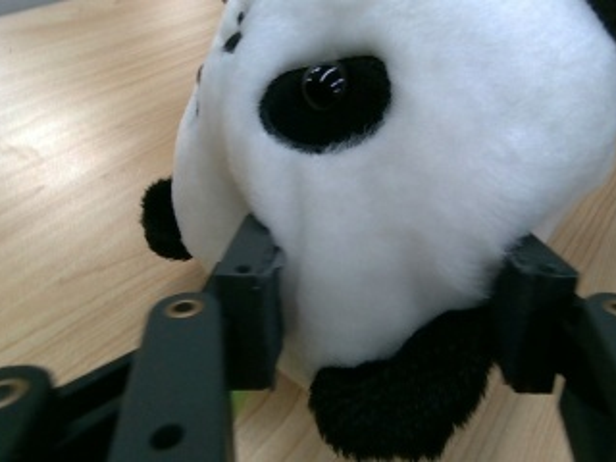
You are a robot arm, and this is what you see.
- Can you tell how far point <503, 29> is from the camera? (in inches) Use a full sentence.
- The estimated depth of point <503, 29> from the camera is 3.3 inches.
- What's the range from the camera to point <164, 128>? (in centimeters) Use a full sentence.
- Relative to the camera, point <164, 128> sits at a depth of 25.3 centimeters.
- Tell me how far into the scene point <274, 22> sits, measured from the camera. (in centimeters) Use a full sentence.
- In this image, the depth of point <274, 22> is roughly 10.2 centimeters.
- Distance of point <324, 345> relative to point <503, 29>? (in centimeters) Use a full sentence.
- The vector from point <503, 29> to point <324, 345> has a length of 8.3 centimeters.
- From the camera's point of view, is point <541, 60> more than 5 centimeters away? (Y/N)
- Y.
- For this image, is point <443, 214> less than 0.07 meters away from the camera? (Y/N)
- N.
